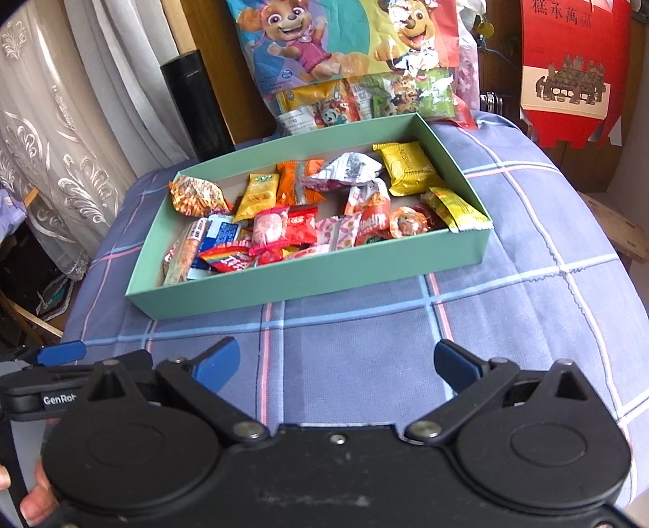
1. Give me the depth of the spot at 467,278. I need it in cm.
Looks like 26.9cm.
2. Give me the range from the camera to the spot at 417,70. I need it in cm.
About 37.5cm.
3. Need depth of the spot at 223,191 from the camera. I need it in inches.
Estimated at 17.3in.
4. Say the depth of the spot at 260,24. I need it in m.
0.331m, roughly.
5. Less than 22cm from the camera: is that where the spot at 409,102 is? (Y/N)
N.
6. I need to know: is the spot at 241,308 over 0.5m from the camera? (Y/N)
N.
